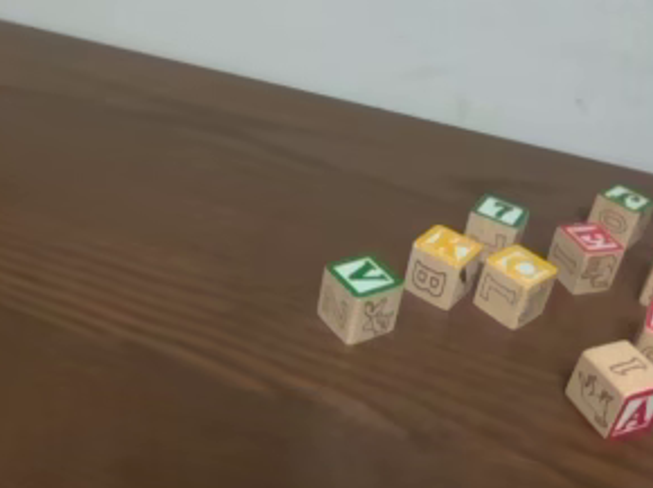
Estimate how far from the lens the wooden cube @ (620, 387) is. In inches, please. 12.6 in
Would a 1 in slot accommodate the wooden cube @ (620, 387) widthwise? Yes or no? No
